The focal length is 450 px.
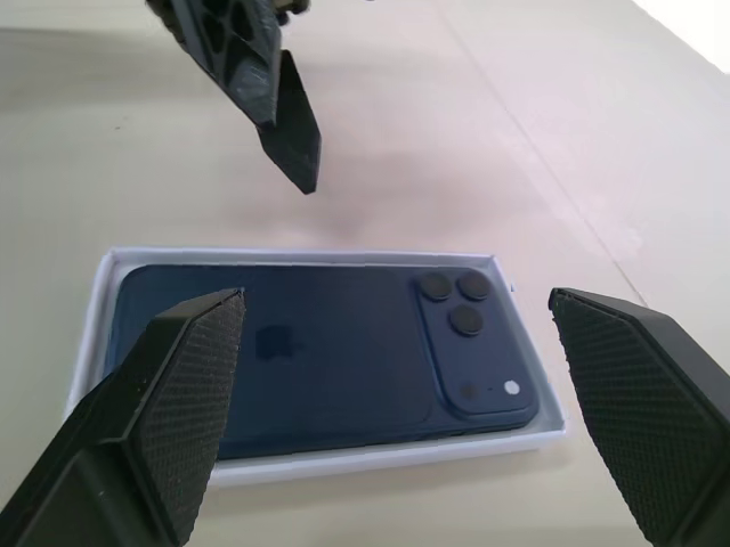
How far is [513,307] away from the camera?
208 mm

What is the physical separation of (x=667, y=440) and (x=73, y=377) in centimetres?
16.9

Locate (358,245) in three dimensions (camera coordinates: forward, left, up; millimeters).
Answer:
(225, 0, 14)

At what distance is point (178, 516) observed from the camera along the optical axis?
65 mm

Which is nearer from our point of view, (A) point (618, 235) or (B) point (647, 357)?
(B) point (647, 357)

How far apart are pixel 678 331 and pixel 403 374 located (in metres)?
0.12

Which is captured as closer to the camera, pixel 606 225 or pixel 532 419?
pixel 532 419

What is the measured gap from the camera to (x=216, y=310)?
0.08 metres

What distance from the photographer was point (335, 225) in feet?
0.76

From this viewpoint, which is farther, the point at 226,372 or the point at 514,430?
the point at 514,430

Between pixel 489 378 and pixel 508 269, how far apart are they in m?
0.07

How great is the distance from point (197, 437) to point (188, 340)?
1.6 centimetres

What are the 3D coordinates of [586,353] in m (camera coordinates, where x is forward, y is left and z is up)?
(0.085, -0.044, -0.016)

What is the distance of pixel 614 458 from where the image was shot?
7.6cm

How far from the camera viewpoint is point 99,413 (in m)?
0.06

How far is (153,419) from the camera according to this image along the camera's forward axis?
60 mm

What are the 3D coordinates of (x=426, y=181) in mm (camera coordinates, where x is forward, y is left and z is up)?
(271, -40, 55)

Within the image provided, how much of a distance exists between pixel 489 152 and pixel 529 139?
0.04 m

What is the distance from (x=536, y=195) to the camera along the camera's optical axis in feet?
0.94

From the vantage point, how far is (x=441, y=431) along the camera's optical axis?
0.17 metres

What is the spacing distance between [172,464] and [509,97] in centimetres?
37.7

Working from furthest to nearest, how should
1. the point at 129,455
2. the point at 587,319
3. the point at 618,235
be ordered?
the point at 618,235, the point at 587,319, the point at 129,455

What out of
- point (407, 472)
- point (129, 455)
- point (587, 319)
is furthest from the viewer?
point (407, 472)
